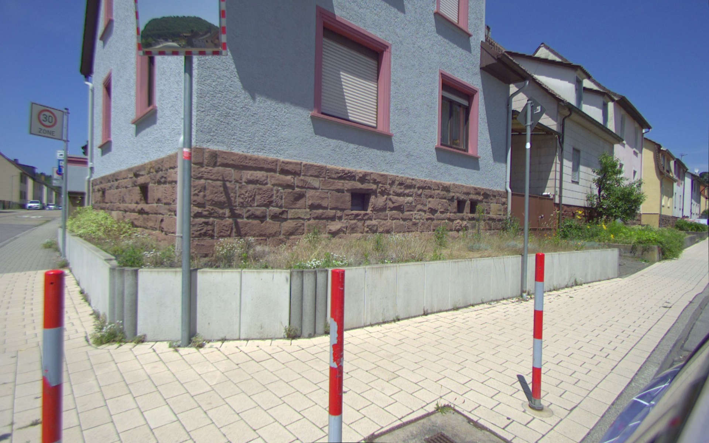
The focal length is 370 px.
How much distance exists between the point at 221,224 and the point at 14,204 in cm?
7741

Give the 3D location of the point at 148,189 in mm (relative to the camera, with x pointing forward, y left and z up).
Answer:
(6281, 3443, 449)

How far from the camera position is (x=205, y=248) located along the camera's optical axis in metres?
4.72

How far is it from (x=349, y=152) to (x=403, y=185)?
156 centimetres

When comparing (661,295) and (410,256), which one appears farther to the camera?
(661,295)

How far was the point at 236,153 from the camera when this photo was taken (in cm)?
499

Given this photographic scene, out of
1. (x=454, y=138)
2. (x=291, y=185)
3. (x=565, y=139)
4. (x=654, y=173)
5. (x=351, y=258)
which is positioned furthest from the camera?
(x=654, y=173)

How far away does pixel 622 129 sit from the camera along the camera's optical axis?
2036 centimetres

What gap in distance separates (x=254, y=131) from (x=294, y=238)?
163 centimetres

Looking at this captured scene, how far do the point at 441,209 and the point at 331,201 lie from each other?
3302 millimetres

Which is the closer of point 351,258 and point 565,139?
point 351,258

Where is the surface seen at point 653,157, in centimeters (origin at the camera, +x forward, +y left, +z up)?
(3102, -2572, 487)

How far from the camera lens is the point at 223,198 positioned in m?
4.89

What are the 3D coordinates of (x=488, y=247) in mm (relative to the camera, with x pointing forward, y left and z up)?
(6460, -2439, -517)

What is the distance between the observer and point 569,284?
7.10 m

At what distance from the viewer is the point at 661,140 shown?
3049cm

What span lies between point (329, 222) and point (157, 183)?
2.81m

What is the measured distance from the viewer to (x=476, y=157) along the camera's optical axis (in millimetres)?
9520

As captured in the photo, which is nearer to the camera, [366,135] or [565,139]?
[366,135]

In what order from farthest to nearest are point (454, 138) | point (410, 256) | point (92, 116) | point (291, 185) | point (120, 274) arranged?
point (92, 116)
point (454, 138)
point (291, 185)
point (410, 256)
point (120, 274)

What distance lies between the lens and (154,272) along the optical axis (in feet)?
12.0

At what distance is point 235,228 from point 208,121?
1.39m

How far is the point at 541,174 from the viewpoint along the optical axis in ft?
45.7
